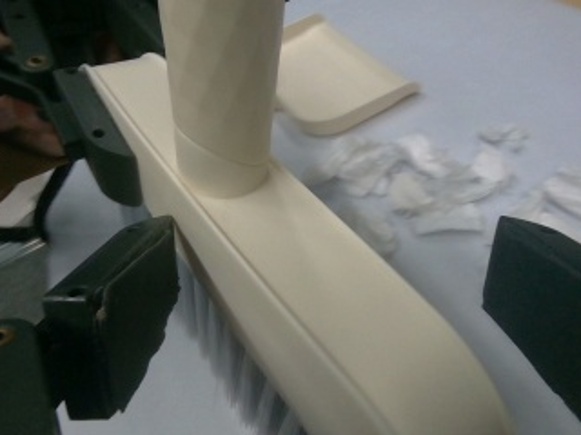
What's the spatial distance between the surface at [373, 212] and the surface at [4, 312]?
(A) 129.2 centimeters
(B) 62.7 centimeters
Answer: A
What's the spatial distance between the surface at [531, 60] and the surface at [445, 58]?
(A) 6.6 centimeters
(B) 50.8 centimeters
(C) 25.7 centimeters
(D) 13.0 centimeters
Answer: A
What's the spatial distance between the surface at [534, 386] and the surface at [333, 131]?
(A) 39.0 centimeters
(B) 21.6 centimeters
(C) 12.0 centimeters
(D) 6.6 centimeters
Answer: B
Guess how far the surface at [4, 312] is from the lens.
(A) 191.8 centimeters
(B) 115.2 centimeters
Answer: B
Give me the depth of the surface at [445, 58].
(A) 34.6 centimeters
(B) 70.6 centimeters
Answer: A
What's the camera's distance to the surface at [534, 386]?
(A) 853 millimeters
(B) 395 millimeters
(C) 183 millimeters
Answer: C
